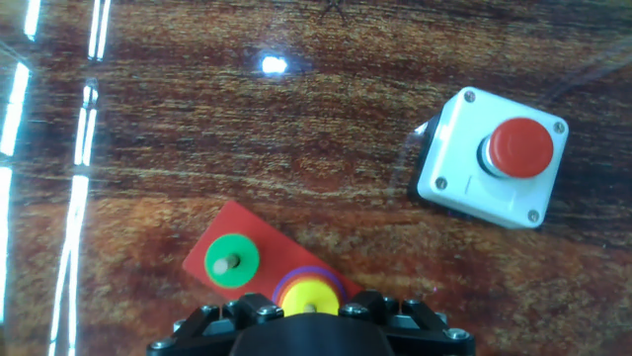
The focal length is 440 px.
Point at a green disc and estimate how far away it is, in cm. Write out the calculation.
Position in the image: (233, 243)
Edge pixels: (212, 280), (251, 241)
Apparent size = √((251 - 212)² + (280 - 241)²) = 55 px
Actual size ≈ 3.3 cm
Distance = focal length · actual size / apparent size = 440 · 3.3 / 55 = 26.4 cm
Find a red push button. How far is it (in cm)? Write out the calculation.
Position in the image: (520, 142)
Edge pixels: (489, 147), (552, 147)
Apparent size = 552 - 489 = 63 px
Actual size ≈ 3.3 cm
Distance = focal length · actual size / apparent size = 440 · 3.3 / 63 = 23.0 cm
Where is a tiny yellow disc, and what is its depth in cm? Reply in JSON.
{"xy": [310, 296], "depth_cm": 27.2}
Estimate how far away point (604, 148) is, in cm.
33.8
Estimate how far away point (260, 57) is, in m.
0.34
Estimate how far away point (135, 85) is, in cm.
33.4
